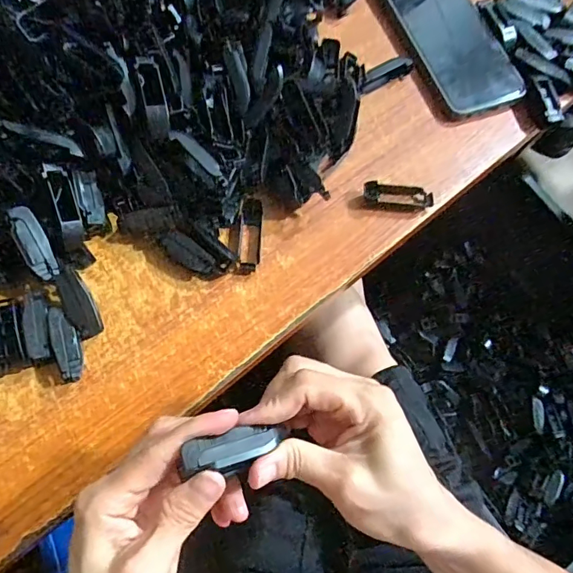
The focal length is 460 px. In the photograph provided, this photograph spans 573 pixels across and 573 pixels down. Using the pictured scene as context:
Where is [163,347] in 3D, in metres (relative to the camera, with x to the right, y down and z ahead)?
(-0.085, 0.042, 0.315)

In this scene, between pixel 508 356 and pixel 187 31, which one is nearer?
pixel 187 31

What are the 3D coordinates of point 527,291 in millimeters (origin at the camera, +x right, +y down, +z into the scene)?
(401, 10, 783)

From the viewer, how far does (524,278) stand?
786 millimetres

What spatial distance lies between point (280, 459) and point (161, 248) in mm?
182

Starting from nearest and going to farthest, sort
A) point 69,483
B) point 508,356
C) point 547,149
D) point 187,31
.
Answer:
point 69,483 → point 187,31 → point 508,356 → point 547,149

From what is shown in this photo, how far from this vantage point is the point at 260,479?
0.219 m

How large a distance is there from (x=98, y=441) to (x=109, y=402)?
0.083 feet

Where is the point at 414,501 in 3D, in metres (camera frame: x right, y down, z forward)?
(0.061, 0.102, 0.218)

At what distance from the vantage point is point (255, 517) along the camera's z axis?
0.430 m

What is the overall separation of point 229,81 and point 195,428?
24.9 centimetres

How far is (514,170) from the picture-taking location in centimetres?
77.1

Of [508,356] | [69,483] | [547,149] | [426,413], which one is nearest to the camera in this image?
[69,483]

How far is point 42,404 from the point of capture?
11.60 inches

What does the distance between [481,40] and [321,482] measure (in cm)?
41.7

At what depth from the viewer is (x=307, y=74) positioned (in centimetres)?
36.9

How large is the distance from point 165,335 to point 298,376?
0.123 meters

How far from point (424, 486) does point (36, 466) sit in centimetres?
23.1

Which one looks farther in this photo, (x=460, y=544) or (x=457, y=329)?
(x=457, y=329)

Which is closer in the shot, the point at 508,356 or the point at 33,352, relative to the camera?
the point at 33,352

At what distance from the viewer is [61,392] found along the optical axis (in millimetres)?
298

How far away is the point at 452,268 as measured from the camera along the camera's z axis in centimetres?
80.7

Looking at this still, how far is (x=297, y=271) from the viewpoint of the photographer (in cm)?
34.8
